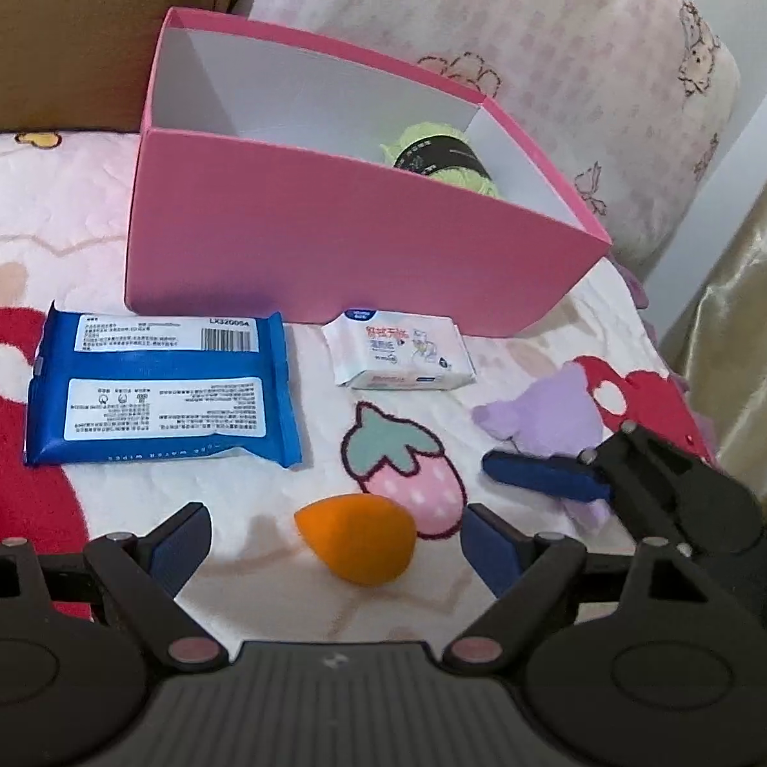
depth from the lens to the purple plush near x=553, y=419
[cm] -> ~27.0 cm
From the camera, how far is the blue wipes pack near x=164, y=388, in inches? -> ~8.2 in
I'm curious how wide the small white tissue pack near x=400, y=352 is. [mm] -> ~47 mm
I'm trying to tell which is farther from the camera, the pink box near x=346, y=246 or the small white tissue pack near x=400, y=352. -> the small white tissue pack
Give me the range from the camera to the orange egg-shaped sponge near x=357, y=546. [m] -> ~0.195 m
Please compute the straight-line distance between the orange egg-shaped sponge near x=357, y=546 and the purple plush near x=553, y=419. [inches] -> ~6.0 in
